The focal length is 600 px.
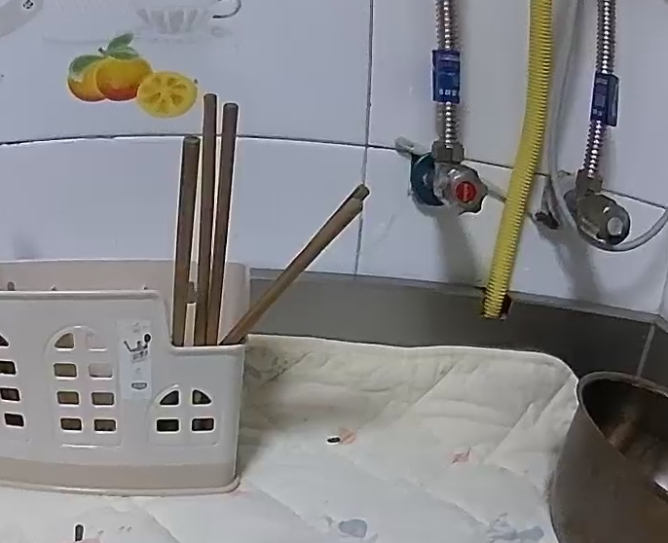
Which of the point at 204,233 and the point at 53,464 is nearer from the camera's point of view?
the point at 204,233

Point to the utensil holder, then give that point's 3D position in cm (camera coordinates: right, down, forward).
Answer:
[99,399], at (-14.1, 7.5, 33.7)

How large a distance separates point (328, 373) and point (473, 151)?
8.83 inches

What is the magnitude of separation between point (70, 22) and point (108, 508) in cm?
36.7

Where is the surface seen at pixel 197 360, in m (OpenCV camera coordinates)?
(-0.081, 0.052, 0.344)

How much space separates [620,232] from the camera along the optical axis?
1.441 ft

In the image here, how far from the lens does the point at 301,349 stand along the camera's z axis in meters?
0.480

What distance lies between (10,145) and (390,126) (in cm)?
30.3

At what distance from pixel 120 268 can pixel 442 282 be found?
10.74 inches

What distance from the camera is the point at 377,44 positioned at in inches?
18.05

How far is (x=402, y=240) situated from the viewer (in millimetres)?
506

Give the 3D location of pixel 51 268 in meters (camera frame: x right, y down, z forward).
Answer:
(-0.184, -0.008, 0.368)

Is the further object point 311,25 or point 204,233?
point 311,25

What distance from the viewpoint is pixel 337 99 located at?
18.37 inches

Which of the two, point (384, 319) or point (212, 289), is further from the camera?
point (384, 319)

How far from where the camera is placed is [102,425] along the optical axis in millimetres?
342

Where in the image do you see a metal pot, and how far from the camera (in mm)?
[659, 496], 287 mm

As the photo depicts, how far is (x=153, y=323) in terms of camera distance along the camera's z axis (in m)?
0.329

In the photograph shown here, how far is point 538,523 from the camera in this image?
387 mm
